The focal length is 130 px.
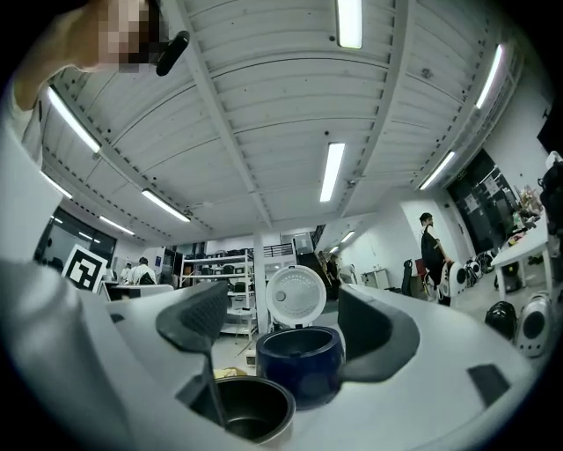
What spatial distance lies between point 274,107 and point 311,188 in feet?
5.70

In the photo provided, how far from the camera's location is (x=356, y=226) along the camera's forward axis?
4.85 meters

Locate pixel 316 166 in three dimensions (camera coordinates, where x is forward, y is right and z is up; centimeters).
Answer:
(218.3, 62.0, 93.2)

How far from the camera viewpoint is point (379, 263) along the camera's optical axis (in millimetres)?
3552

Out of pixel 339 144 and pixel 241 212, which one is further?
pixel 241 212

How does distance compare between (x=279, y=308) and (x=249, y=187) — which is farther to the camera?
(x=249, y=187)

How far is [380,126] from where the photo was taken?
4.353 feet

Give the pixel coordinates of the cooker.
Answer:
(299, 357)

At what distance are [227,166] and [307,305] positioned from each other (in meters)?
2.18

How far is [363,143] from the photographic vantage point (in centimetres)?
175.5

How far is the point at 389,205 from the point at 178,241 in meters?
6.94

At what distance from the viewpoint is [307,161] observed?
2.07 meters

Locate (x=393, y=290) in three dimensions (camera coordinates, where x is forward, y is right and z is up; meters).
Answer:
(2.111, 2.382, -1.471)

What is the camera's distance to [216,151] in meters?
1.73

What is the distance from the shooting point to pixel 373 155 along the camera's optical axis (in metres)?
1.74

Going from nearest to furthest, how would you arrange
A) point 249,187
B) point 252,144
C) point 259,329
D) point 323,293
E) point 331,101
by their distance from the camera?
point 323,293 → point 331,101 → point 252,144 → point 249,187 → point 259,329

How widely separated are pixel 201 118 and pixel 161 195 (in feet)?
6.50

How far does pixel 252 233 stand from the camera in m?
3.90
